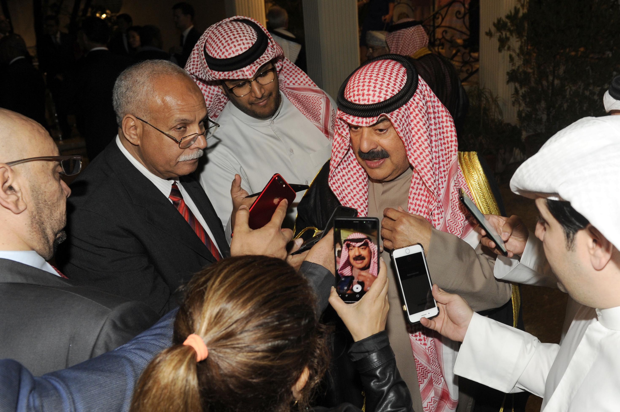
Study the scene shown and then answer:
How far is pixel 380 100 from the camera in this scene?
2.25 m

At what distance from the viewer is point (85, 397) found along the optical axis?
3.44ft

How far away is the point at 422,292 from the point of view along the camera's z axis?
193cm

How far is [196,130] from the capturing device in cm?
240

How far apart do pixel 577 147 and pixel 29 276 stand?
5.03 ft

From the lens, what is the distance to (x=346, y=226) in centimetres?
193

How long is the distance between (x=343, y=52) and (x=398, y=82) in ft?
12.3

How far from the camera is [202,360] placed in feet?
3.51

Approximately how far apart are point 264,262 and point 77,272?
1344 mm

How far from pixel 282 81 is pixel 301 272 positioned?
7.92 ft

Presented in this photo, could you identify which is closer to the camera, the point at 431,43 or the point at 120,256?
the point at 120,256

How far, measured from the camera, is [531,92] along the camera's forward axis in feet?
21.8

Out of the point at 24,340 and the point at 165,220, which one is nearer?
the point at 24,340

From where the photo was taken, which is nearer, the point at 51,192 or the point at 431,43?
the point at 51,192

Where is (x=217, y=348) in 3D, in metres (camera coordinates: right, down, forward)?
(-0.20, 0.31, 1.07)

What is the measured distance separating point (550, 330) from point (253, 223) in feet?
10.1

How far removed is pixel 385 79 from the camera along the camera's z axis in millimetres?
2283

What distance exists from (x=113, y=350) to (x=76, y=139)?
34.3 feet

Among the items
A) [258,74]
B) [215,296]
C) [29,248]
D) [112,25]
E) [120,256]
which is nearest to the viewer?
[215,296]

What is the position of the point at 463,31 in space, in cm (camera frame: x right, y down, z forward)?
(315, -358, 1009)

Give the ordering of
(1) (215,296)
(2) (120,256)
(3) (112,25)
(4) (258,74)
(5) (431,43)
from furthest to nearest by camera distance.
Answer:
(3) (112,25), (5) (431,43), (4) (258,74), (2) (120,256), (1) (215,296)

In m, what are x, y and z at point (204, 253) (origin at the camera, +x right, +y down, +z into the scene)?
(-0.51, 0.23, 2.39)

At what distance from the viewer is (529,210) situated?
6.36m
